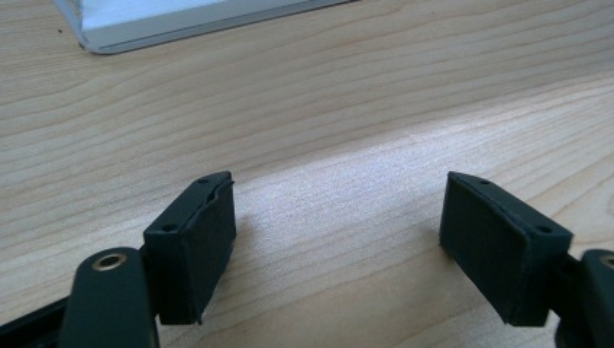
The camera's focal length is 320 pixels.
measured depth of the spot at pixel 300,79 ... 6 inches
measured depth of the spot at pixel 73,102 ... 5 inches
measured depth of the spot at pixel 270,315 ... 4 inches
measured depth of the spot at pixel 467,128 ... 5 inches
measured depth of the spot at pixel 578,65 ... 6 inches
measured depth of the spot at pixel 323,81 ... 5 inches
